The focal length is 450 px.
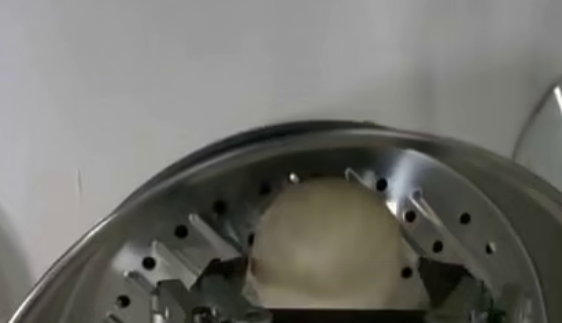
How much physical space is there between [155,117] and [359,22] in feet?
0.613

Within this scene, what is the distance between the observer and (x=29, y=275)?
37.0 centimetres

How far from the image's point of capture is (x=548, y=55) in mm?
401

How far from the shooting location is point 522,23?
39.5 cm

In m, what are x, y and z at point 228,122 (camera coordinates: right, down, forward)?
(-0.042, -0.032, 0.372)

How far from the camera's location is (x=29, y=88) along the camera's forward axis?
354 mm

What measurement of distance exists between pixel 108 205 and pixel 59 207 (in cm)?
3.7

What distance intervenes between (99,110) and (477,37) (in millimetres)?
328

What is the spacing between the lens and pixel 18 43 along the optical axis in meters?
0.350

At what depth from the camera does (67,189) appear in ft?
1.200

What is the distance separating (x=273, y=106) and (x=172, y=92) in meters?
0.082

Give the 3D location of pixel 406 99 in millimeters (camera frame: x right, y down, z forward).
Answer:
(111, -55, 389)

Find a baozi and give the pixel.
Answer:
[325, 242]

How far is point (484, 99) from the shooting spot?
398 millimetres

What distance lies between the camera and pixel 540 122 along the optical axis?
0.404 m
